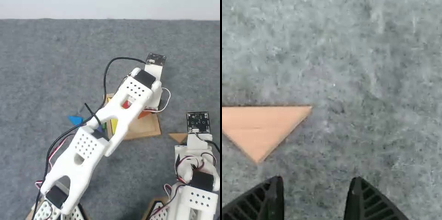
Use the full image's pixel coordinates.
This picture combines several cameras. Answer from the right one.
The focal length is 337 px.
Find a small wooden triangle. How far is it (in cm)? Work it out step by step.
Location: (256, 127)
Endpoints: (256, 106), (257, 162)
Size in pixels = sqrt((257 - 256)**2 + (162 - 106)**2) = 56 px
Actual size ~ 2.5 cm
Depth = focal length * actual size / size in pixels = 337 * 2.5 / 56 = 15.0 cm
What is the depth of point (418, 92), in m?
0.168
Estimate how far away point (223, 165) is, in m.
0.149
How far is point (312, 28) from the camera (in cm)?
16.6
